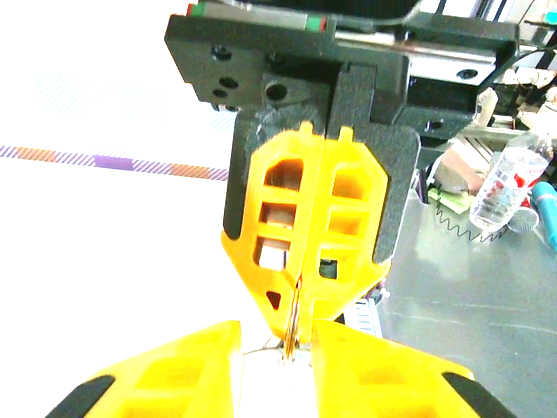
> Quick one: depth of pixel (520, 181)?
59.4 cm
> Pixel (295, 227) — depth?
9.8 cm
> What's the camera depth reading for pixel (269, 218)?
10.5 cm
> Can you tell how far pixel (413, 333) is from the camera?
47.3 cm
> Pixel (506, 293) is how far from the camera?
55.1 cm
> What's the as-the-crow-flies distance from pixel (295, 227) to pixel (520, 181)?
65.7 cm
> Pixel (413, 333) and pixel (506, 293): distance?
20.3 cm
